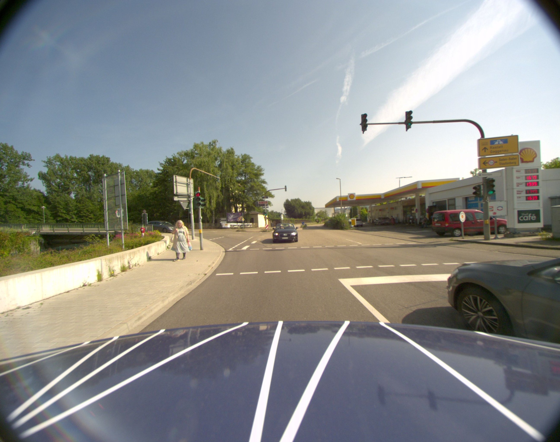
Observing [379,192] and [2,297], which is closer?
[2,297]

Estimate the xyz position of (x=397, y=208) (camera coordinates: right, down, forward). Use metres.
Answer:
(20.74, -2.54, 34.95)

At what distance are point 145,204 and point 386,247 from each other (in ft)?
141

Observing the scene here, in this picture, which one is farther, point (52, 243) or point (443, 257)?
point (52, 243)

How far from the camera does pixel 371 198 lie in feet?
117

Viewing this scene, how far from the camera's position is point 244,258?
8864 millimetres

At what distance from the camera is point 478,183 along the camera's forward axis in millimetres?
16049

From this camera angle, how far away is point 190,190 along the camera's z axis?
16470 millimetres

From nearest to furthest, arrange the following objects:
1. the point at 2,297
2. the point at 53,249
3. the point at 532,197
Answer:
the point at 2,297 → the point at 532,197 → the point at 53,249

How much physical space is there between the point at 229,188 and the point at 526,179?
132ft

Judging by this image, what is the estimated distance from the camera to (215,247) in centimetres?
1315

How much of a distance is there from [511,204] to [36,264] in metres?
19.8

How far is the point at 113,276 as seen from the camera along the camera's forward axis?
18.6 ft

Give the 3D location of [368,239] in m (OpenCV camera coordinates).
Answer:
(6.39, 1.19, 14.34)

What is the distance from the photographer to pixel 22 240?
634 centimetres

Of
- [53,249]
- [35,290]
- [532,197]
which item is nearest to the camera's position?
[35,290]

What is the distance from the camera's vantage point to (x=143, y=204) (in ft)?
123

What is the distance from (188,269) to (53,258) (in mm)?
3796

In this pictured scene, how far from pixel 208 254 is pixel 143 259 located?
10.2 feet

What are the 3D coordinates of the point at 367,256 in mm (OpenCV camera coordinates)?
(3624, 1374, 8251)

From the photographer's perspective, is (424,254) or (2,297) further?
(424,254)

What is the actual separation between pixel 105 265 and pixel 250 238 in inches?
550

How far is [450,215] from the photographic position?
510 inches
